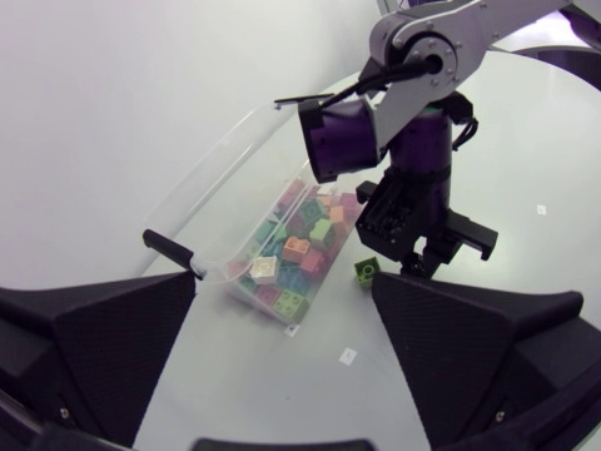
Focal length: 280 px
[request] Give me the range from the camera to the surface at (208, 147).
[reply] 63.0 cm.
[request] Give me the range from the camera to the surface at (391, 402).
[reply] 24.6 cm.
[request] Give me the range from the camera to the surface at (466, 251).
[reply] 32.8 cm.
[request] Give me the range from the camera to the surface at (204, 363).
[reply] 35.2 cm.
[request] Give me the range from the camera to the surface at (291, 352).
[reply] 32.9 cm.
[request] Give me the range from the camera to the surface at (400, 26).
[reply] 14.9 cm.
